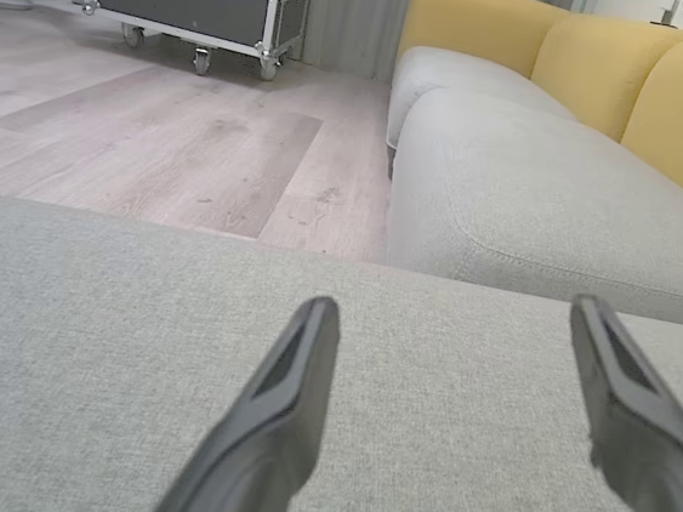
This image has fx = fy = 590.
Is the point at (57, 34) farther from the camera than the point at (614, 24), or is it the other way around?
point at (57, 34)
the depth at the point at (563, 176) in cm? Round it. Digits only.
85
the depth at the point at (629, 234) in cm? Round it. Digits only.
68
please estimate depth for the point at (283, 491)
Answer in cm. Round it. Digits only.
8
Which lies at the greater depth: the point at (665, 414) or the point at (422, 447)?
point at (422, 447)
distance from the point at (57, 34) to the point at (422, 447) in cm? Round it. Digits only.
290
